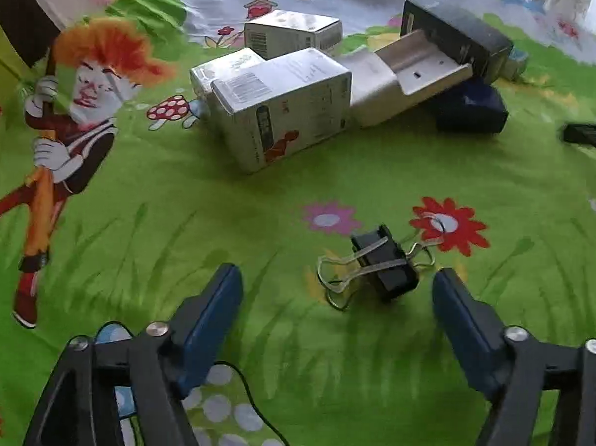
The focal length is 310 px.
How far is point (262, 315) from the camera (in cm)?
11.2
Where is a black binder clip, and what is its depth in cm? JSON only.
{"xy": [389, 269], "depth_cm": 11.1}
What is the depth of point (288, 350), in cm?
10.4
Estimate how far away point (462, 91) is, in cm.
18.1
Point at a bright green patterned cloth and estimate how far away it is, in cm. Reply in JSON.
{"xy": [362, 395], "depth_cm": 9.3}
